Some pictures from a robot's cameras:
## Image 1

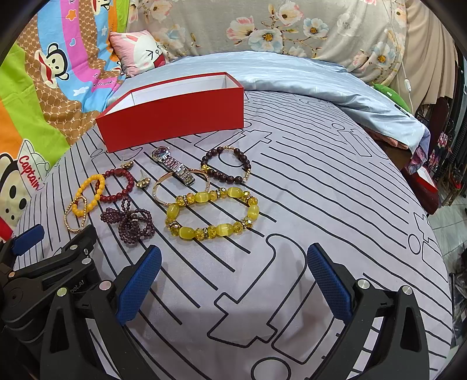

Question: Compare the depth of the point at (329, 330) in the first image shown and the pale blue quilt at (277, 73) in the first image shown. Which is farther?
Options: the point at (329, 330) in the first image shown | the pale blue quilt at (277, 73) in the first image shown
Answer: the pale blue quilt at (277, 73) in the first image shown

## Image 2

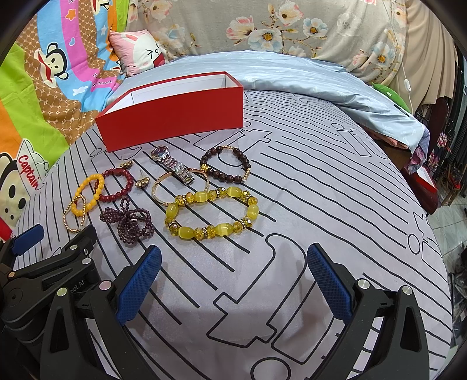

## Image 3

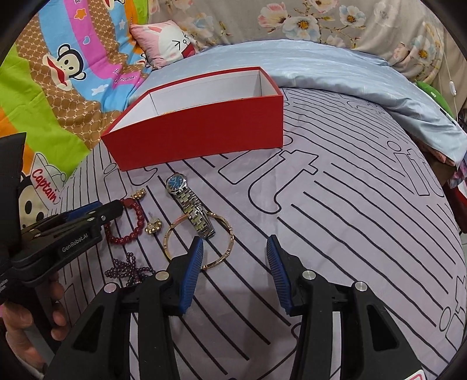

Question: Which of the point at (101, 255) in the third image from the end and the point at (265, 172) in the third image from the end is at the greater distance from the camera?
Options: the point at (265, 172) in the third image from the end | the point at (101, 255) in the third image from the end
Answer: the point at (265, 172) in the third image from the end

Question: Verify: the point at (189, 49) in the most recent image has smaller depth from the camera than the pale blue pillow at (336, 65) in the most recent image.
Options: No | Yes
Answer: No

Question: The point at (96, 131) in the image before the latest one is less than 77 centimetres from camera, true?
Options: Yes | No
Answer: Yes

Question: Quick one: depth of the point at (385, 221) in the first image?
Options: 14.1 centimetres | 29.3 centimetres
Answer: 14.1 centimetres

